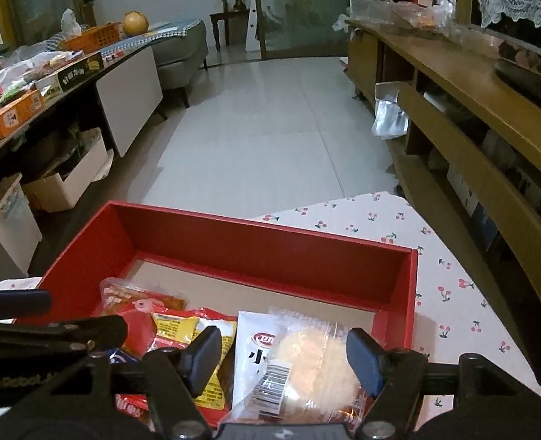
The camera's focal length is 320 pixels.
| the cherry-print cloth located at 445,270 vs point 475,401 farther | cherry-print cloth located at 445,270 |
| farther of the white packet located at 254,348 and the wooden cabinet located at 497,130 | wooden cabinet |
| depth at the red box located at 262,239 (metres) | 0.256 |
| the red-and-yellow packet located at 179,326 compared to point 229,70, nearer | red-and-yellow packet located at 179,326 |
